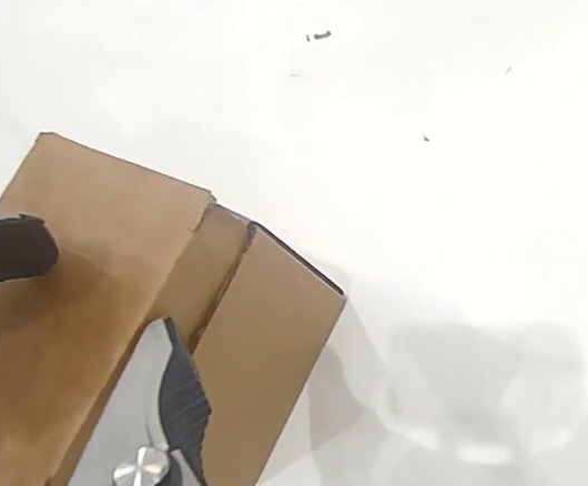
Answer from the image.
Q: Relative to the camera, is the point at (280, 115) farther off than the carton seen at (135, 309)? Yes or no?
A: Yes
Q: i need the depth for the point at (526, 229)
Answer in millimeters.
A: About 195 millimeters
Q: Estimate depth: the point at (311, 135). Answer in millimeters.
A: About 244 millimeters
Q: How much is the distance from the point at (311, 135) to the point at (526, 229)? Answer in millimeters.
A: About 103 millimeters
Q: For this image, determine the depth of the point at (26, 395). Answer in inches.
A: About 5.4 inches
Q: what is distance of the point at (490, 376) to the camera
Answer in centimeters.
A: About 18.1 centimeters
